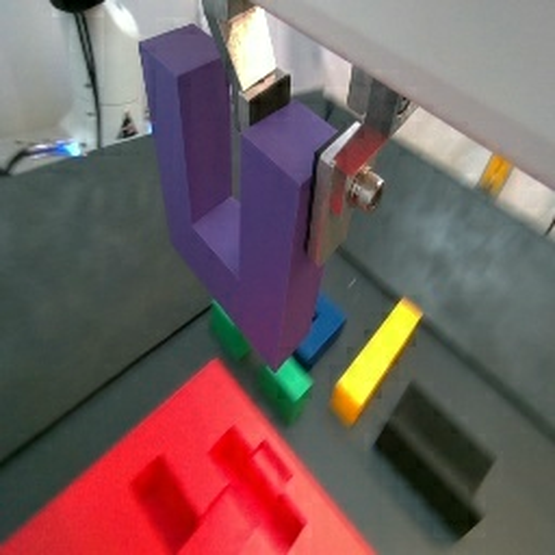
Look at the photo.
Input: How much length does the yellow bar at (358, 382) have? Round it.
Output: approx. 21 cm
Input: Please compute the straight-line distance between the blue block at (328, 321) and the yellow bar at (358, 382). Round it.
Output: approx. 9 cm
